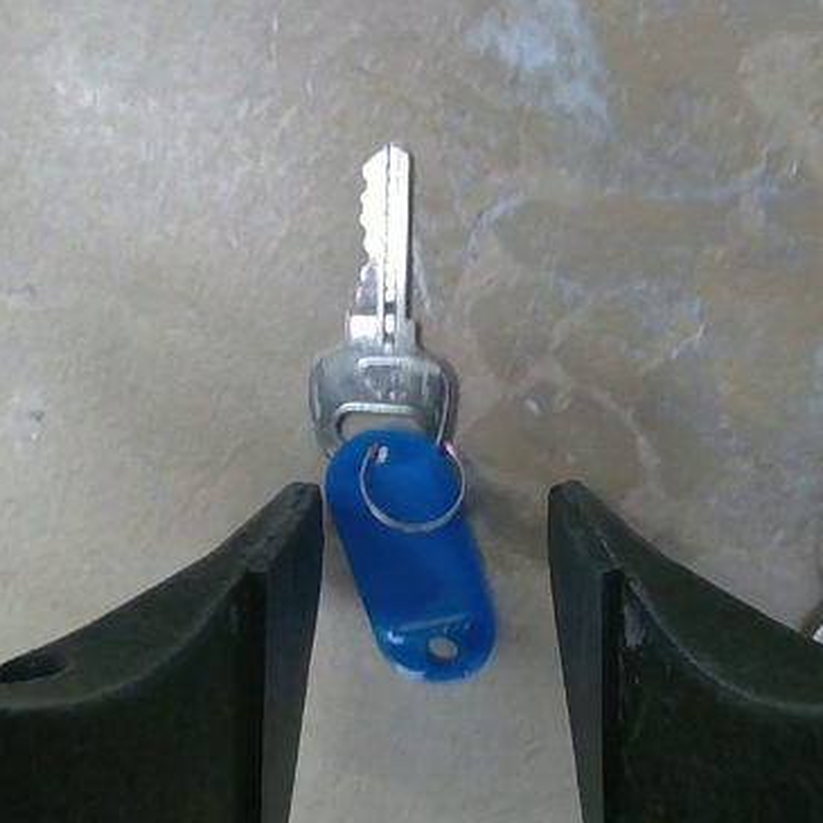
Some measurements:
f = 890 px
(1) What distance is the blue-tagged silver key at [406, 578] from the robot's fingertips?
Solution: 1.5 centimetres
